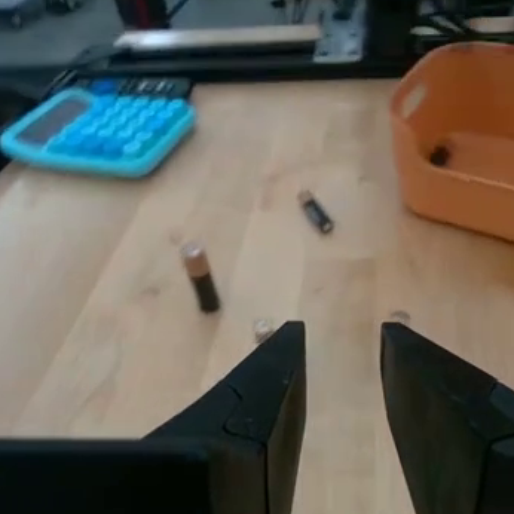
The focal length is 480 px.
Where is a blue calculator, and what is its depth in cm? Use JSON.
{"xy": [97, 132], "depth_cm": 43.0}
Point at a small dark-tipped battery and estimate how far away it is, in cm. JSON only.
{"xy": [192, 253], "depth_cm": 27.2}
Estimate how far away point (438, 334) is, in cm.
27.5
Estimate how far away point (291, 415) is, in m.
0.08
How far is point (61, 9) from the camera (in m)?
3.72
